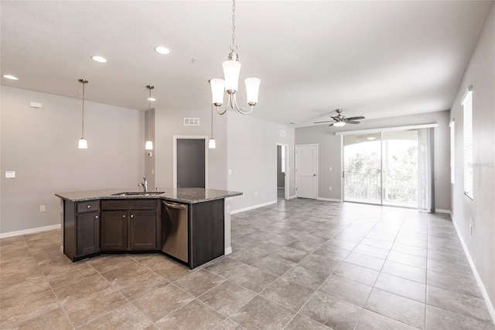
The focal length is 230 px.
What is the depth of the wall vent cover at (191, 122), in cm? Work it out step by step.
Endpoints: (183, 121), (199, 121)
Physical size: about 42.0 cm
Apparent size = 199 - 183 = 16 px
Distance from the camera = focal length * physical size / apparent size = 230 * 42.0 / 16 = 603.8 cm
